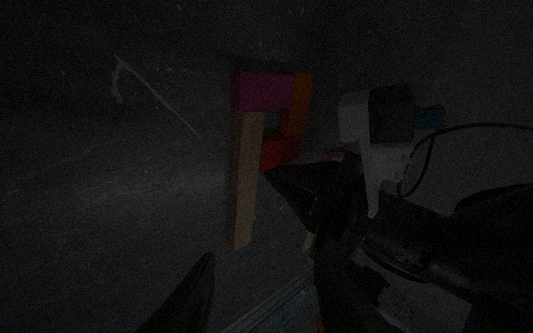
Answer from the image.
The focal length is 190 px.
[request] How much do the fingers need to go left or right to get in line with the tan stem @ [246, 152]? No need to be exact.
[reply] 0.02 m left
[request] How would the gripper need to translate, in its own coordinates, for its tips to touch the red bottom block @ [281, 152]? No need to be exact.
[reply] 0.02 m right, 0.00 m up, 0.12 m forward
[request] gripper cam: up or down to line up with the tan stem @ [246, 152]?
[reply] Up
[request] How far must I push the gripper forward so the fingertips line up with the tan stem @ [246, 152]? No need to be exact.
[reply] 0.09 m
